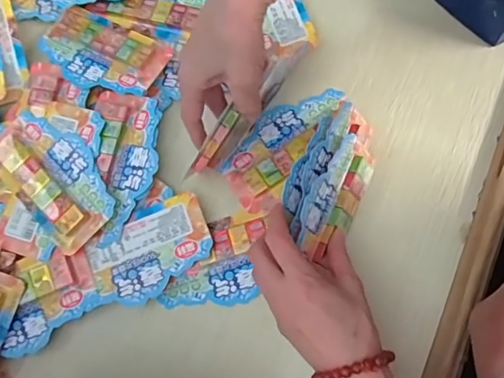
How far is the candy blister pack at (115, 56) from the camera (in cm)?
46.8
